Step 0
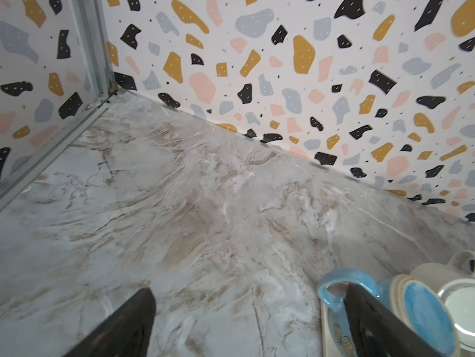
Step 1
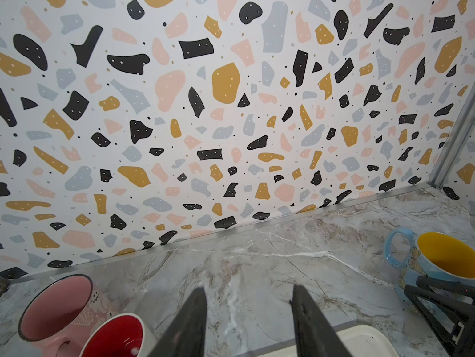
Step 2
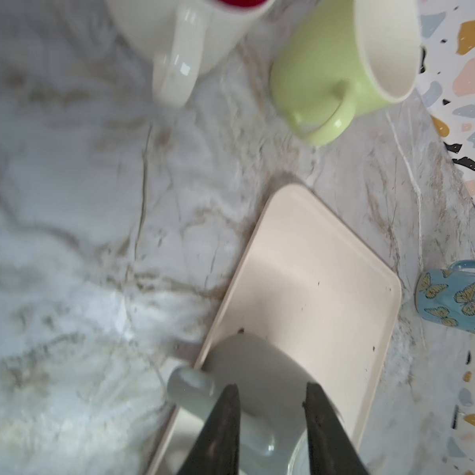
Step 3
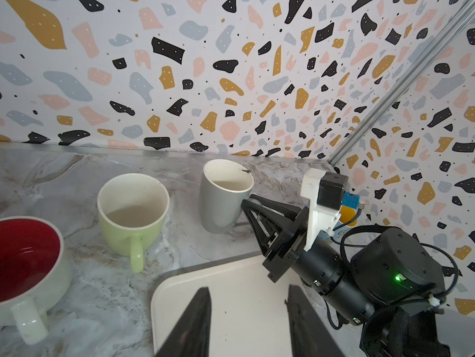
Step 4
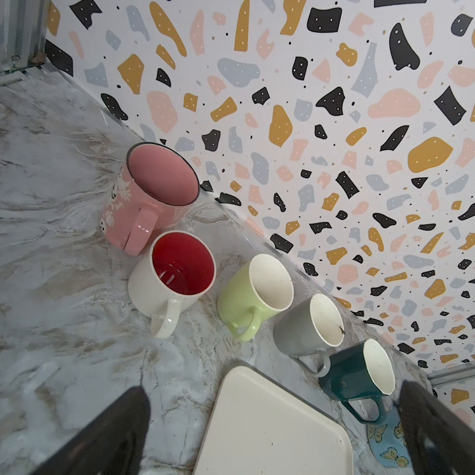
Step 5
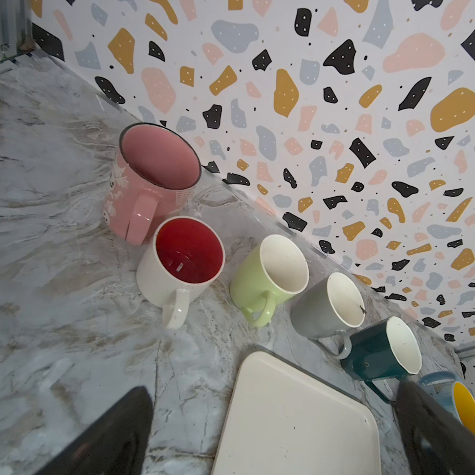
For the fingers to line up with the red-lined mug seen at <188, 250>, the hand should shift 11.9cm left.
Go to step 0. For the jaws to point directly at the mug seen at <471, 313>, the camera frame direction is down.
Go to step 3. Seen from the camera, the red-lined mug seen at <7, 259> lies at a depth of 24.2cm.
